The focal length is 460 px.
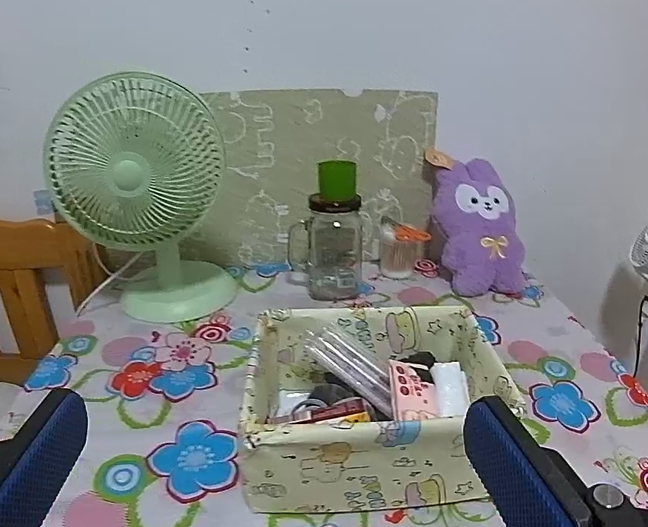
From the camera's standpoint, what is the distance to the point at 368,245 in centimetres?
75.8

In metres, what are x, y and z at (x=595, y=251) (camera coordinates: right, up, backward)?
(0.562, 0.024, -0.818)

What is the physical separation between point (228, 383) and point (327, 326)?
0.135 meters

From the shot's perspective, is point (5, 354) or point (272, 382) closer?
point (272, 382)

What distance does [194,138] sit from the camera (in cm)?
46.6

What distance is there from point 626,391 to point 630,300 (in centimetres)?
58.6

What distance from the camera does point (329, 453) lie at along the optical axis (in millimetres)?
275

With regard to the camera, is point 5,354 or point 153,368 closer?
point 153,368

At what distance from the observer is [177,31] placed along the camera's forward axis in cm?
59.9

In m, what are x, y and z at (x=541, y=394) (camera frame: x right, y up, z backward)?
(0.234, -0.137, -0.432)

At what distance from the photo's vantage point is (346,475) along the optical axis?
0.286 meters

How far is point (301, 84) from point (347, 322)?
412 mm

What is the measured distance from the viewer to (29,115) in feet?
1.996

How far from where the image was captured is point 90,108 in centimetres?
42.3

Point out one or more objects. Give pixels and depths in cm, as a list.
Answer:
- pale yellow fabric box (342,467): 28.1 cm
- green desk fan (139,189): 46.1 cm
- small toothpick jar (399,252): 68.4 cm
- green lid (337,181): 58.6 cm
- purple plush rabbit (481,230): 63.9 cm

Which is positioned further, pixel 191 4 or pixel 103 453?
pixel 191 4

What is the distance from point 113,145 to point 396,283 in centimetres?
44.2

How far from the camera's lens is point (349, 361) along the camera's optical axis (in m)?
0.365
